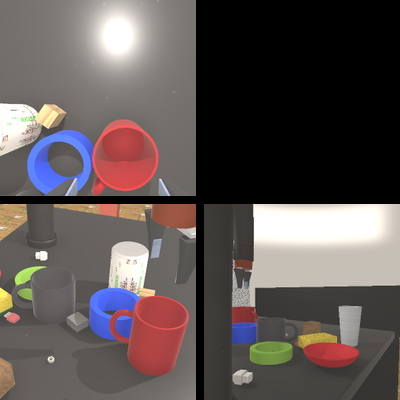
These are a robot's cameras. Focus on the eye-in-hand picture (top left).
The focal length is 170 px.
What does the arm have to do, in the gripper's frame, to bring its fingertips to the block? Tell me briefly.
Looks like 10.6 cm left, 4.8 cm up and 12.6 cm forward.
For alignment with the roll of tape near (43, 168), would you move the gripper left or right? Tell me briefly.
I'd say left.
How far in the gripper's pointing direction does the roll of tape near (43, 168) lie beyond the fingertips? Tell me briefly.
14.4 cm along the approach axis.
